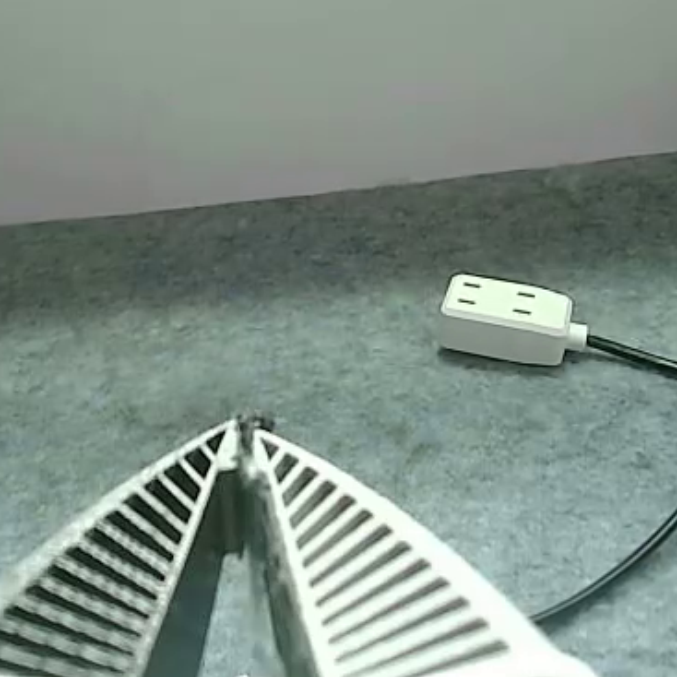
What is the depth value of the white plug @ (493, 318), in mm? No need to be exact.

325 mm

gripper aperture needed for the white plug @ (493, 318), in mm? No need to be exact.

32 mm

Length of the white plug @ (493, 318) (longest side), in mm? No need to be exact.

57 mm

